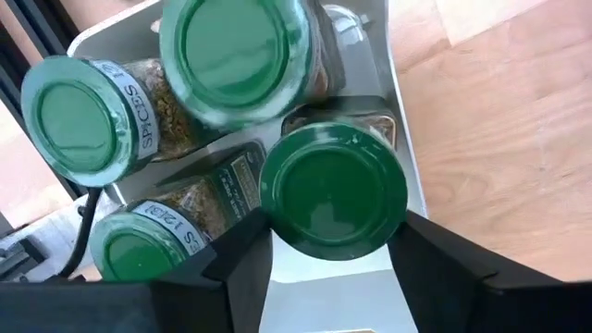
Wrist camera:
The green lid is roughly 1.6 in across.
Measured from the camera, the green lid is 3.6 in away.
